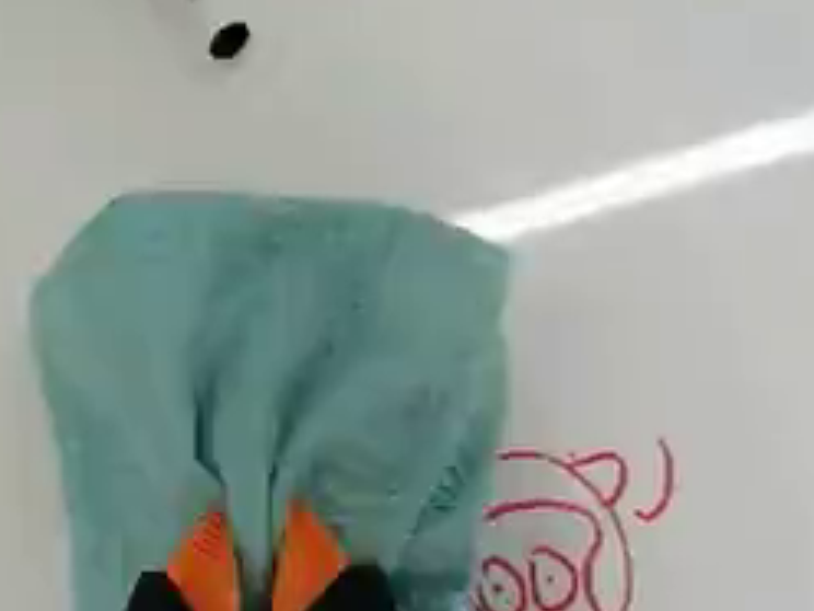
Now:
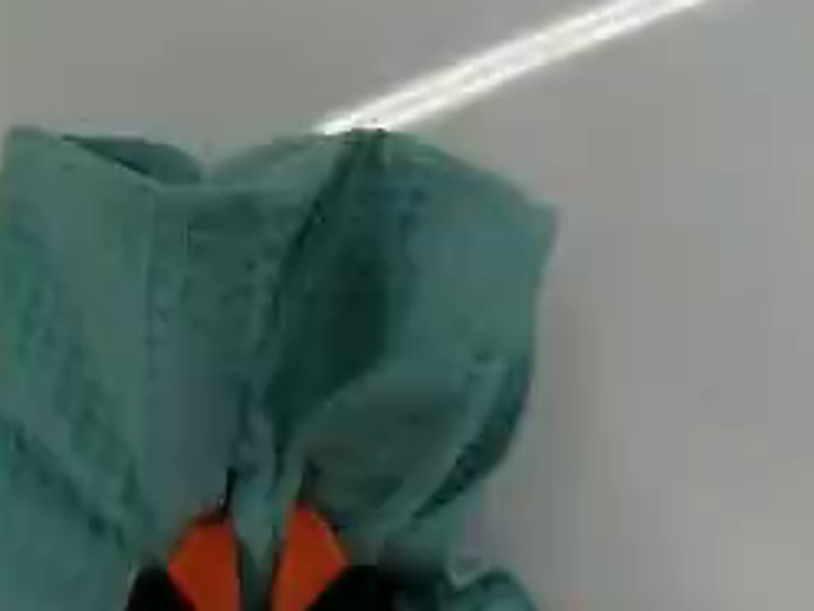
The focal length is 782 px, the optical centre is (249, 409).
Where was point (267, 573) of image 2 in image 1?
moved
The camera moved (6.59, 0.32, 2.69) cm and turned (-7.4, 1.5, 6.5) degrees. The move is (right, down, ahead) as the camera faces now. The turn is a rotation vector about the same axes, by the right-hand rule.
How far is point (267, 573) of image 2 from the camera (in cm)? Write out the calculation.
Same point in image 1: it moved, so can't triangulate
Depth ≈ 14.0 cm
